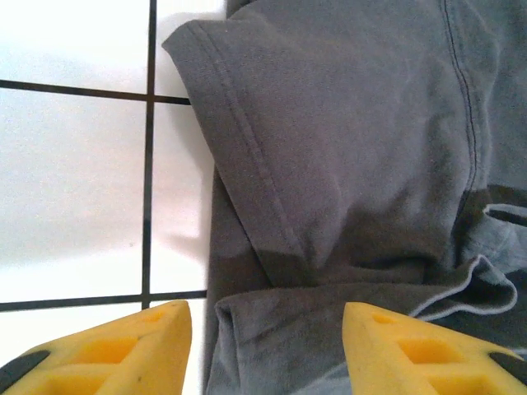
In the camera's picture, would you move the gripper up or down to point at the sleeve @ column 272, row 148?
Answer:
up
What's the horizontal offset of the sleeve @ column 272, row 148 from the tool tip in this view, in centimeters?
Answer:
0.3 to the right
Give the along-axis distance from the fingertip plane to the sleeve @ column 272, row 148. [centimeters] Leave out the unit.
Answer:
8.7
